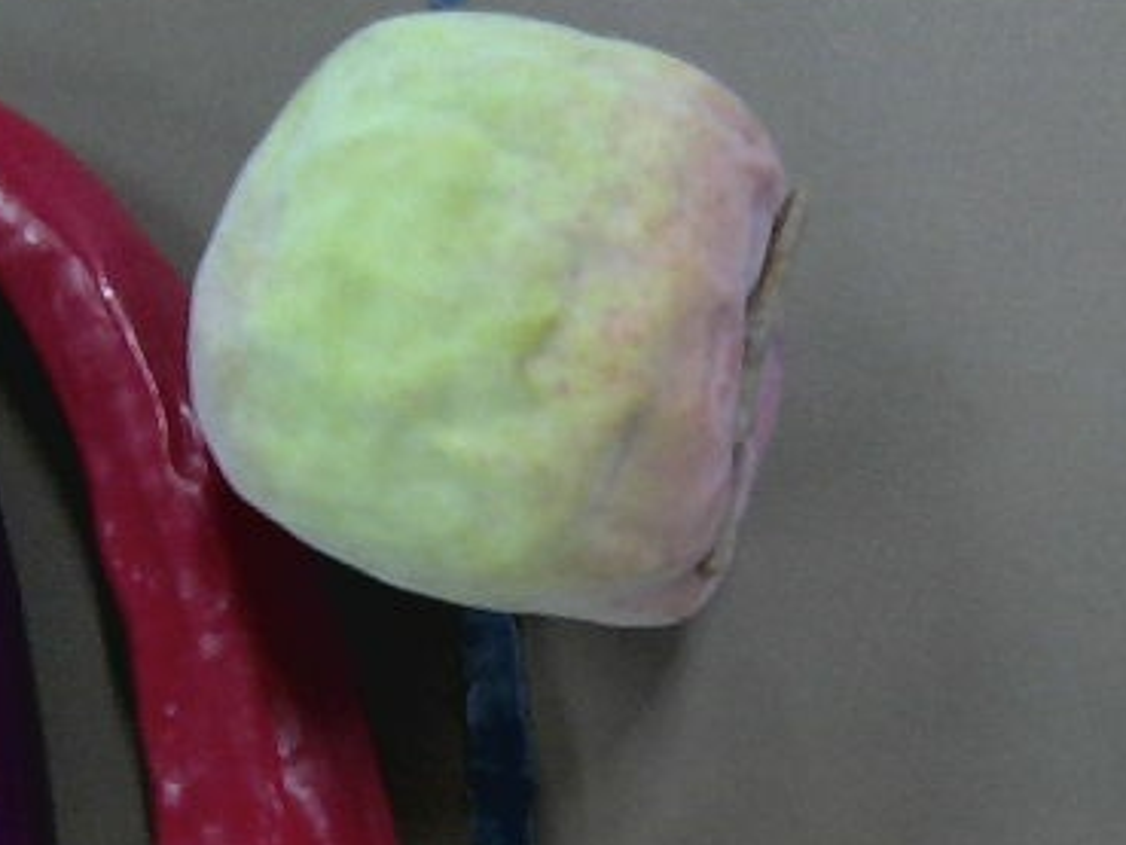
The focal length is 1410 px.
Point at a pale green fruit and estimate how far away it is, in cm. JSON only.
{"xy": [486, 367], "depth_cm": 14.3}
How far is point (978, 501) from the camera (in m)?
0.22
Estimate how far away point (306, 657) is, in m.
0.20
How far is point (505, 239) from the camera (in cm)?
14.3
